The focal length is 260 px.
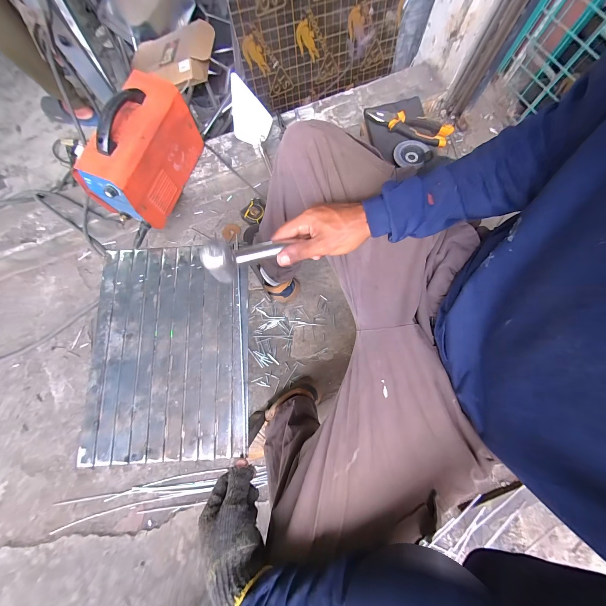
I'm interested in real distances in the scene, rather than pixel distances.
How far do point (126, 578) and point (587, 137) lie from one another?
3.970 feet

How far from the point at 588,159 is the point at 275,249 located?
31.0cm

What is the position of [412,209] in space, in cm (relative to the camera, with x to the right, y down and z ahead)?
(13.0, -11.2, 31.0)

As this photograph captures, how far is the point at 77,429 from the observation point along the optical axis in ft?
2.478

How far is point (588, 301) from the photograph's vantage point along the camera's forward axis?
18.2cm

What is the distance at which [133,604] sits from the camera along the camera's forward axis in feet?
2.208

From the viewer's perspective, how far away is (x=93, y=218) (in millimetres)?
785

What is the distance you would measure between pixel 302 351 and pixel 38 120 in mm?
1815

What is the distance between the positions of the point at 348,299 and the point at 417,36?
1.183 metres

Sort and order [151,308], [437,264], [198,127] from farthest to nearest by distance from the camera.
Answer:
1. [198,127]
2. [151,308]
3. [437,264]

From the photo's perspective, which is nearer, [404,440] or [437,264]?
[404,440]

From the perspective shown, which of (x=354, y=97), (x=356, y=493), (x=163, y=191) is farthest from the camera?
(x=354, y=97)

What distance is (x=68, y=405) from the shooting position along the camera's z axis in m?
0.773

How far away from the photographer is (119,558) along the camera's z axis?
697 mm

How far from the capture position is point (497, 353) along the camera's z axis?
27.6cm

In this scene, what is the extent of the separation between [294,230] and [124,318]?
12.78 inches

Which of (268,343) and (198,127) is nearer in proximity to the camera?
(268,343)

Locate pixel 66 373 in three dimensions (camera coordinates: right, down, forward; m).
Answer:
(-0.722, 0.215, 0.793)

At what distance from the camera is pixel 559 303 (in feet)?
0.671

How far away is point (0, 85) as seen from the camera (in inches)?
54.23

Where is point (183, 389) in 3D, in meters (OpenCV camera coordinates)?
(-0.188, 0.137, 0.409)

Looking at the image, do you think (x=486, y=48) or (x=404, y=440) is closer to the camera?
(x=404, y=440)

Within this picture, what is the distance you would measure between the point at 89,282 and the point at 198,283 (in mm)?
671
